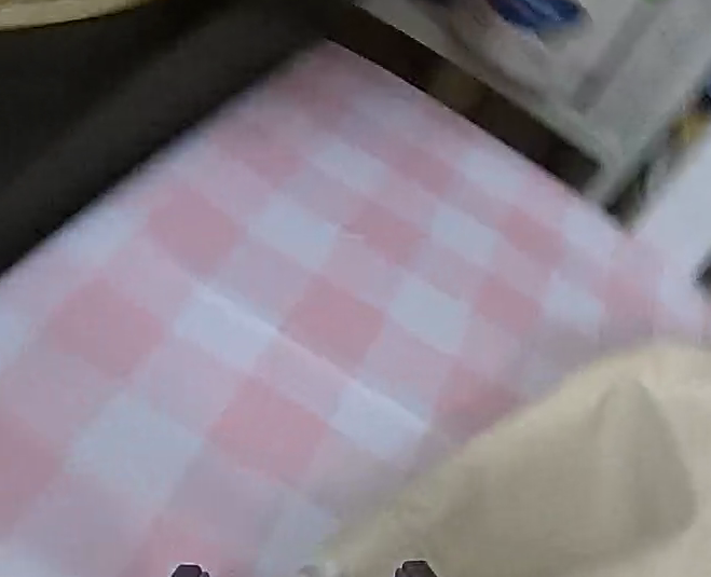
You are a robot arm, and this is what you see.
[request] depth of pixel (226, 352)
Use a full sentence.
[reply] Pixel (226, 352) is at a depth of 212 mm.
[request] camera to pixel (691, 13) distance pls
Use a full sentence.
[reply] Looking through the camera, pixel (691, 13) is about 375 mm away.
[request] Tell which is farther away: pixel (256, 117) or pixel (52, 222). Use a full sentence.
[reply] Comparing how far pixel (256, 117) and pixel (52, 222) are from the camera, the farther is pixel (256, 117).
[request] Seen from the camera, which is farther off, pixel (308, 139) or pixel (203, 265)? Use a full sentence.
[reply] Seen from the camera, of pixel (308, 139) and pixel (203, 265) the further one is pixel (308, 139).
